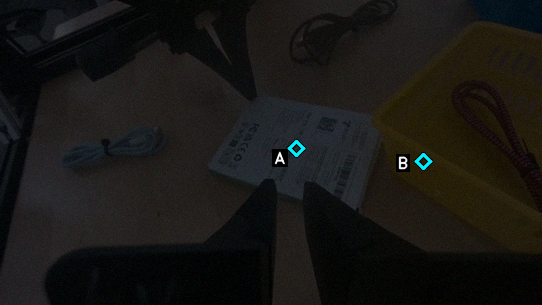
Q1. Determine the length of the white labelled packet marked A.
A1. 12.0 cm

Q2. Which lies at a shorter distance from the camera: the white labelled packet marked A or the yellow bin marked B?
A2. the yellow bin

